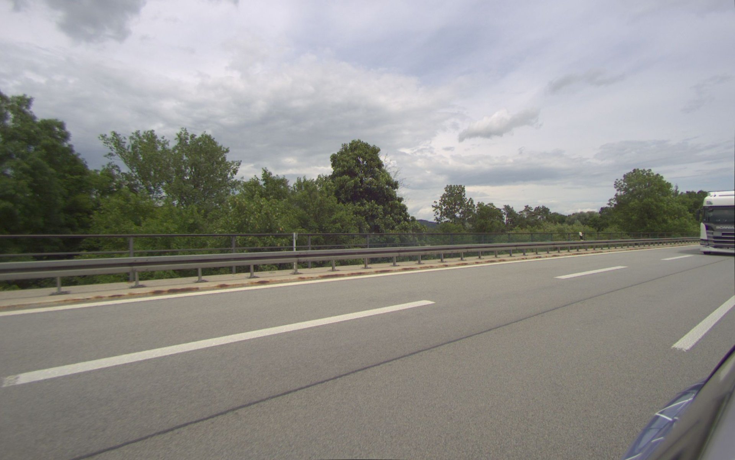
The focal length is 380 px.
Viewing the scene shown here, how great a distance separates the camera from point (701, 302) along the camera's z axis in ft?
24.7

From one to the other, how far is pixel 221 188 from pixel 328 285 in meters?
49.3

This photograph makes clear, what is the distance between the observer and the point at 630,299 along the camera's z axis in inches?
309

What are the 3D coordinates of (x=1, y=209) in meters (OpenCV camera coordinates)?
(-23.04, -1.01, 24.23)

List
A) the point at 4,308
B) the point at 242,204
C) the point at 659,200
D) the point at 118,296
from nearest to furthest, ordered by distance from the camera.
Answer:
the point at 4,308 < the point at 118,296 < the point at 242,204 < the point at 659,200

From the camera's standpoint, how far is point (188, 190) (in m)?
44.8

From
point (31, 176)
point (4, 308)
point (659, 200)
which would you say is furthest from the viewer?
point (659, 200)

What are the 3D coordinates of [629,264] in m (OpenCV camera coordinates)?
(10.61, 1.50, 15.13)

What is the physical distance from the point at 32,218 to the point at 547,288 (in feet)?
108

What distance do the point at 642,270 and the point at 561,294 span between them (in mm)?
7255

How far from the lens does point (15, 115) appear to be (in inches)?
1079

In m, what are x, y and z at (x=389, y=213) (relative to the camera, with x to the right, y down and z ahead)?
(2.08, -0.88, 29.22)

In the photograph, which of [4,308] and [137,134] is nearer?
[4,308]

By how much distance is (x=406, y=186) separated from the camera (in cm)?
3999

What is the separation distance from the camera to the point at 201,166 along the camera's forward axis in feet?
158

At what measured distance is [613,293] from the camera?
848 centimetres

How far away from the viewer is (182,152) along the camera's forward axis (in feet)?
151

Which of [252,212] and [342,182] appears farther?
[342,182]

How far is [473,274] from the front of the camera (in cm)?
1144

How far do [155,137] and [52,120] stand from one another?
2152cm

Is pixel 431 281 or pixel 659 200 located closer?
pixel 431 281

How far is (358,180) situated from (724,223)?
75.8 feet

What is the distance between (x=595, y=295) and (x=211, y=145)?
4896 centimetres
